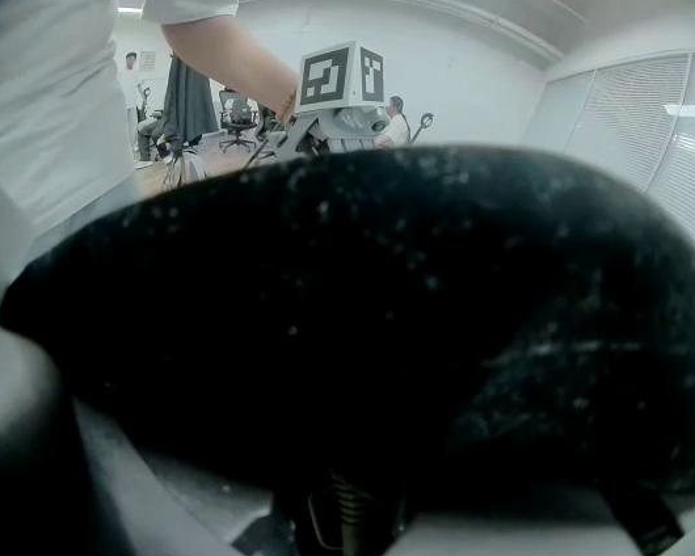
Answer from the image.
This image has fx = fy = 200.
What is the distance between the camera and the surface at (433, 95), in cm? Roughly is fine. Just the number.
195

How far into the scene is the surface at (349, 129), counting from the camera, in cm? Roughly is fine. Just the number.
18

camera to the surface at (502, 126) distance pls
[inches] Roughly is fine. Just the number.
69

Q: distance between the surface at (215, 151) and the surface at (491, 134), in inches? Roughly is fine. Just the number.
153

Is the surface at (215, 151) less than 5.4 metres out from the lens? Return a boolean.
True

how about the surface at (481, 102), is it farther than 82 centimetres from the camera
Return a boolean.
True

